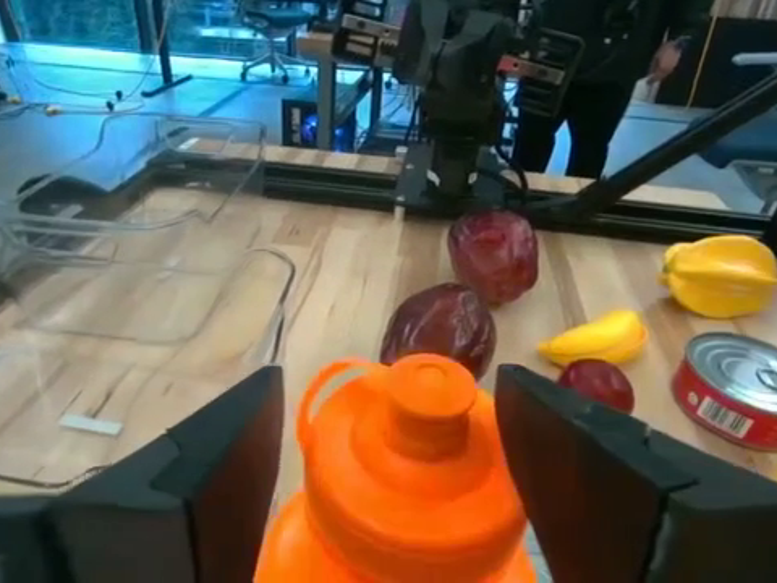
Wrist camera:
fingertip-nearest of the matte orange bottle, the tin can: The matte orange bottle.
